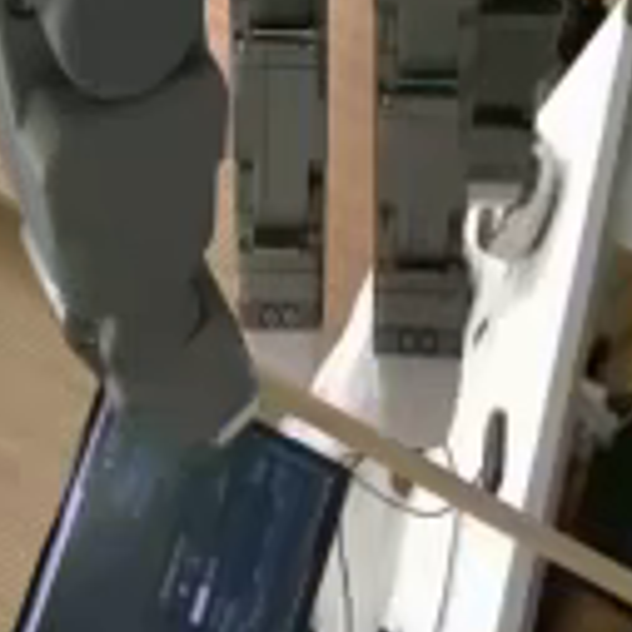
What's the as-the-crow-flies distance from the monitor located at column 181, row 594 to the spot at pixel column 116, row 594?
Options: 7.8 cm | 13.0 cm
-> 7.8 cm
Please report the distance between the lens and the spot at pixel column 52, row 340.
Options: 257.4 cm | 164.6 cm
-> 257.4 cm
What depth would a depth sensor at the camera report for the monitor located at column 181, row 594?
Options: 151.8 cm | 84.5 cm | 272.5 cm
-> 84.5 cm
how far away is the spot at pixel column 116, row 594 from the camera in this shot
Options: 85.3 cm | 60.0 cm
-> 85.3 cm
I want to know how far the spot at pixel column 325, row 525 is from the camera.
Options: 40.5 cm | 174.2 cm | 84.0 cm
-> 84.0 cm
